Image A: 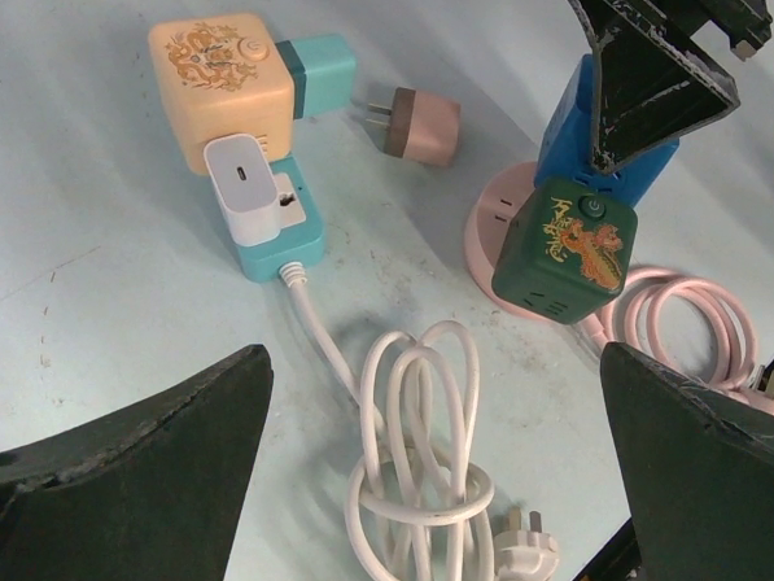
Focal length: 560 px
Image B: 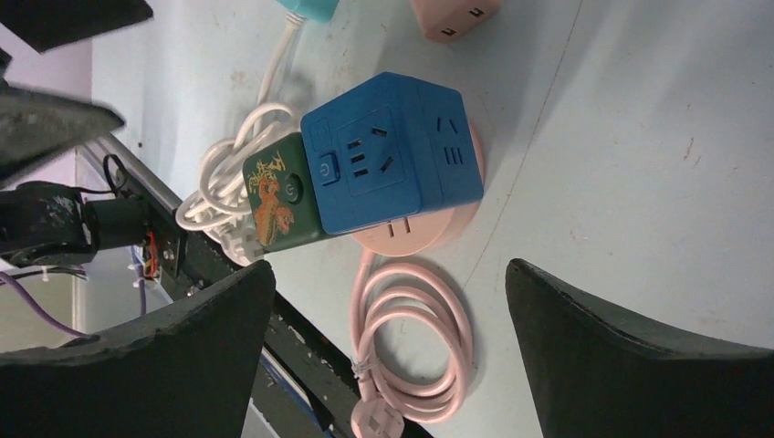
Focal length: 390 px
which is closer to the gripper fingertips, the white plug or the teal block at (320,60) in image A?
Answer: The white plug.
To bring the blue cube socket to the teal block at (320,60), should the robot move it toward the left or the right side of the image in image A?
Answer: Left.
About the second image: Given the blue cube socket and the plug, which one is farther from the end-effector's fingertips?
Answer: The plug.
